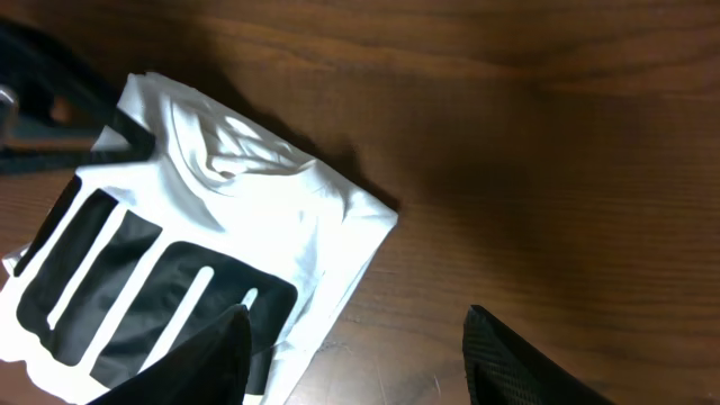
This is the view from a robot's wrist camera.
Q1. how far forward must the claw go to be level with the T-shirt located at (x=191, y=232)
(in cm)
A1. 10.9 centimetres

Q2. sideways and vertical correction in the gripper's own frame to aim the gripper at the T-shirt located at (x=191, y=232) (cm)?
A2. Left 9.5 centimetres and down 3.1 centimetres

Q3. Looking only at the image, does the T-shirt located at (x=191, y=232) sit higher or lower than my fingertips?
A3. Higher

